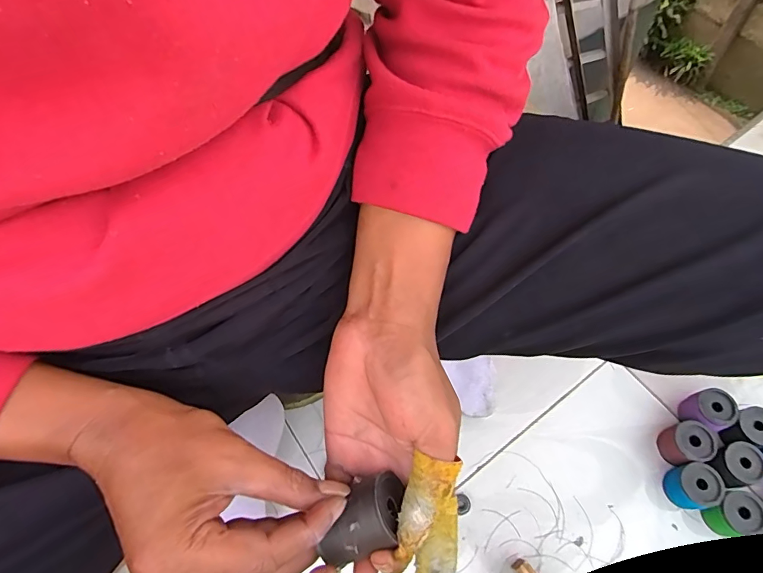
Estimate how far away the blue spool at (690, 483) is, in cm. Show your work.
Edge pixels: (662, 485), (724, 485)
True size ≈ 7.1 cm
Apparent size = 724 − 662 = 62 px
Focal length ≈ 450 px
Depth = focal length × true size ÷ apparent size = 450 × 7.1 ÷ 62 = 51.5 cm
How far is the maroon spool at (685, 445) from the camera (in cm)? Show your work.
Edge pixels: (656, 442), (721, 442)
True size ≈ 7.7 cm
Apparent size = 721 − 656 = 65 px
Depth = focal length × true size ÷ apparent size = 450 × 7.7 ÷ 65 = 53.3 cm
